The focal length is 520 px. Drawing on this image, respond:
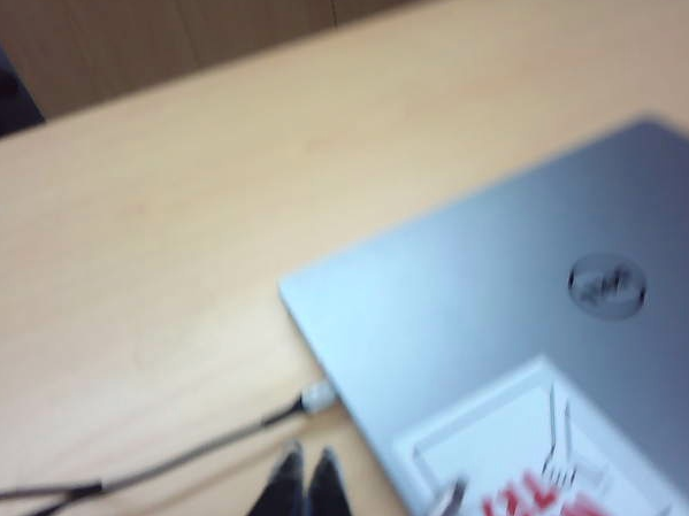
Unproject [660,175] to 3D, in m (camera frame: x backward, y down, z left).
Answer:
(-0.357, -0.057, -0.218)

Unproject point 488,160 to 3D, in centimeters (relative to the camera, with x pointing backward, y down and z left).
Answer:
(-42.8, -8.1, -11.8)

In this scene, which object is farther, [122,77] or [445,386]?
[122,77]

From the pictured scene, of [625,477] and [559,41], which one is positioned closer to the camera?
[625,477]

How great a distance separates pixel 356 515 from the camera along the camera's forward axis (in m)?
0.25

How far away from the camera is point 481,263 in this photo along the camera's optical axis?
0.32m

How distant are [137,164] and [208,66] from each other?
1.42m

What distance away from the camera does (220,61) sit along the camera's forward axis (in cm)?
177.5

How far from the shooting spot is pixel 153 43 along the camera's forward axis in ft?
5.41

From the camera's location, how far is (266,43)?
180.8 cm

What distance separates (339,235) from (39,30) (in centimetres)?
152.7

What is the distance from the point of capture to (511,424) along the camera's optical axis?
24.5cm

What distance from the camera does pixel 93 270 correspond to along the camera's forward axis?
0.40m

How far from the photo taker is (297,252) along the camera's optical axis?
379 millimetres

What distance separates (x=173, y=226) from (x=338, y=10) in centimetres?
166.7

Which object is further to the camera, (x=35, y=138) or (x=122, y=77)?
(x=122, y=77)

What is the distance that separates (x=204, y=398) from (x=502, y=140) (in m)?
0.32
